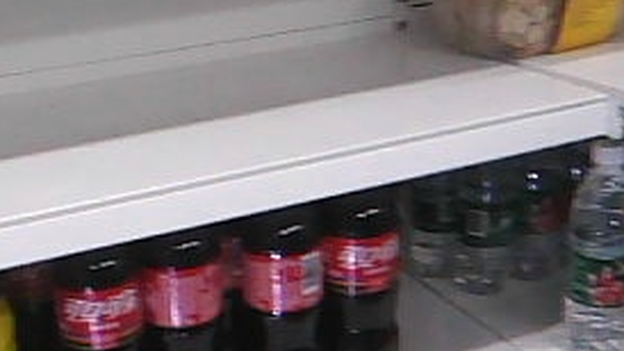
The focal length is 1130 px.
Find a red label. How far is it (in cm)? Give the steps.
Location: (181, 297)
Opposite edges: (143, 300), (220, 293)
Apparent size = sqrt((220 - 143)^2 + (300 - 293)^2) = 77 px
Physical size: about 7.1 cm
Distance = focal length * physical size / apparent size = 1130 * 7.1 / 77 = 104.2 cm
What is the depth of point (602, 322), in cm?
112.1
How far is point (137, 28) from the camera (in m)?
1.14
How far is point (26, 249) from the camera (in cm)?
79.3
